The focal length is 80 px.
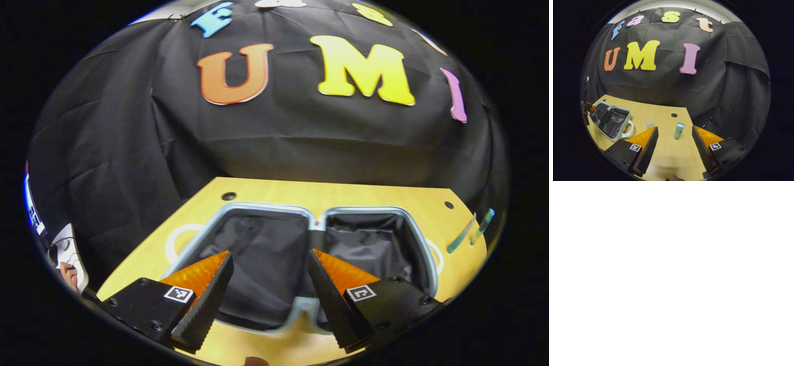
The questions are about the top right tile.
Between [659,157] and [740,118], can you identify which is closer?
[659,157]

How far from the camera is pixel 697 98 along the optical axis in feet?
2.727

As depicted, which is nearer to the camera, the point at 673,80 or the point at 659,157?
the point at 659,157

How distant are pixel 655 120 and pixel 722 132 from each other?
31.43 inches

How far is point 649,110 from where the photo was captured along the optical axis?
0.699m

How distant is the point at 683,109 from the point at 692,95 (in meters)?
0.192

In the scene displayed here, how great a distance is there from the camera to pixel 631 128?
0.432m

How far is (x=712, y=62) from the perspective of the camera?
0.741 meters

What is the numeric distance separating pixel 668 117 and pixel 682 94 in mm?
294

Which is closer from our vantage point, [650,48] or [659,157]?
[659,157]

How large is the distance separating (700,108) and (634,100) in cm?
72.6

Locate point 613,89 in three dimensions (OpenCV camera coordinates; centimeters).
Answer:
(-67.3, -3.4, 75.0)

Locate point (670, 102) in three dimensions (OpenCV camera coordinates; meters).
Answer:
(-0.028, 0.138, 0.823)

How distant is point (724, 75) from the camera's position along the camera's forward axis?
779 mm

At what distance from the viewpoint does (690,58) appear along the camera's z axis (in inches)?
27.11

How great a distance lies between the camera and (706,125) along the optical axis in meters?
0.973

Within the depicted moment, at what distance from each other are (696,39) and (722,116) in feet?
3.234

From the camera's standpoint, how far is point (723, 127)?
73.8 centimetres

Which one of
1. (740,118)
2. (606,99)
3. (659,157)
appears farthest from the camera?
(606,99)

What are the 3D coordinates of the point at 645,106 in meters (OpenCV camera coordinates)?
(-0.276, 0.169, 0.758)

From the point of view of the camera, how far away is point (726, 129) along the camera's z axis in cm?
68.5

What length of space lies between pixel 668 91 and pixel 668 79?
123 mm

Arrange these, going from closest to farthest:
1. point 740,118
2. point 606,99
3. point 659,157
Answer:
1. point 659,157
2. point 740,118
3. point 606,99
